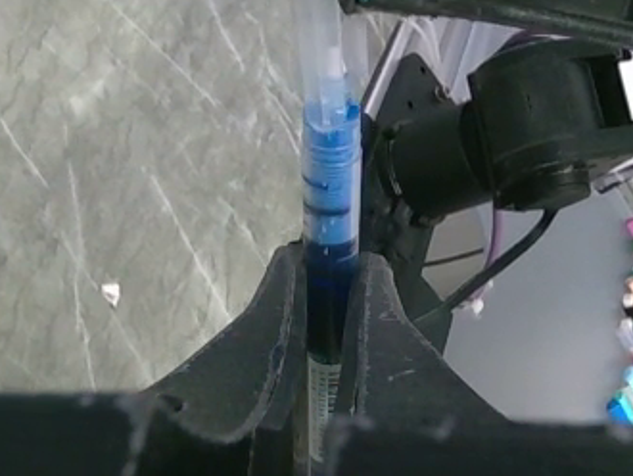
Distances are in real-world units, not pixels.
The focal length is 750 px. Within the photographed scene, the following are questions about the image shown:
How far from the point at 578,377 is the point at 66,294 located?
0.442 m

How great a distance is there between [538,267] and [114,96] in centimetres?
38.2

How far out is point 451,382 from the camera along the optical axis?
3.30 inches

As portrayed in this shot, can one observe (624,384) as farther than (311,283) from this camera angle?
Yes

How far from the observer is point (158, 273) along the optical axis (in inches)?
13.05

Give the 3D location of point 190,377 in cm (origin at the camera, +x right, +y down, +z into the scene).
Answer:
(-1.4, 1.6, 8.8)

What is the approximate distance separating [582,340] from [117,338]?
43.7 centimetres

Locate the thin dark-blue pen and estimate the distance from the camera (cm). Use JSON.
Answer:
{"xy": [330, 194], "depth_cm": 12.3}

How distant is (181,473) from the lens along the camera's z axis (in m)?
0.046

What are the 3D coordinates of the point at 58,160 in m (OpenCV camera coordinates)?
(-0.103, -0.032, 0.308)

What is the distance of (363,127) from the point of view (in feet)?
1.533

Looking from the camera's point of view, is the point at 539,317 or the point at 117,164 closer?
the point at 117,164

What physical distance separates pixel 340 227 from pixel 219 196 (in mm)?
246

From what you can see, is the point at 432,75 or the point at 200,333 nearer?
the point at 200,333

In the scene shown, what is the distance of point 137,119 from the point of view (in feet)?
1.120

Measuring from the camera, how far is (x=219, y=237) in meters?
0.361

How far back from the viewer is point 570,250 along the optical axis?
0.653 meters

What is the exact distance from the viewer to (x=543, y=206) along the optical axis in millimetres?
393
